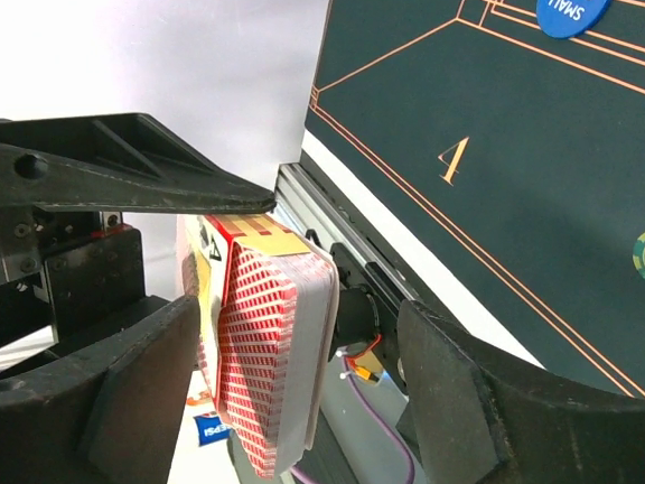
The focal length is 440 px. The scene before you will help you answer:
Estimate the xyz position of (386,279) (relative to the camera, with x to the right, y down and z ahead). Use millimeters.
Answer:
(73, 43, 504)

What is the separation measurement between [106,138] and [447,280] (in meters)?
0.323

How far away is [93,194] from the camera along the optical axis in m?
0.147

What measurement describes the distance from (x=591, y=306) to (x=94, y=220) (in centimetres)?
30.6

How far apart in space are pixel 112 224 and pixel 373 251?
356 mm

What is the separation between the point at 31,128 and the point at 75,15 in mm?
398

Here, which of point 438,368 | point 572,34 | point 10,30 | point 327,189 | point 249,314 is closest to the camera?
point 438,368

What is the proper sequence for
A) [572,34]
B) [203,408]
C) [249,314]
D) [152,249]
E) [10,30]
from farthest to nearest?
[203,408], [152,249], [10,30], [572,34], [249,314]

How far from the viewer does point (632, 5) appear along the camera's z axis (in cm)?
26.2

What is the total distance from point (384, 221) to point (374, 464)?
1.021 ft

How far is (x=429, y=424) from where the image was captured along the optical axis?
113 mm

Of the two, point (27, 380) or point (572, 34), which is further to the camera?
point (572, 34)

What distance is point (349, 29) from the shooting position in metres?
0.506

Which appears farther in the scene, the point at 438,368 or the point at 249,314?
the point at 249,314

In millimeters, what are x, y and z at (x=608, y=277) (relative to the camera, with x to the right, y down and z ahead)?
(184, 23, 287)

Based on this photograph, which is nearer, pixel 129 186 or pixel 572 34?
pixel 129 186

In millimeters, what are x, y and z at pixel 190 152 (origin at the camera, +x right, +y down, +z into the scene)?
(-54, -36, 179)

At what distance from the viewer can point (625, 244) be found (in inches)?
10.89

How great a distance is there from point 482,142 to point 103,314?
30.5cm

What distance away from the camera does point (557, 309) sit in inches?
12.59

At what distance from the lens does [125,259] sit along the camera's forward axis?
0.202 metres

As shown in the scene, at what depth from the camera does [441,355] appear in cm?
10.3

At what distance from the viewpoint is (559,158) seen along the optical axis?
12.14 inches
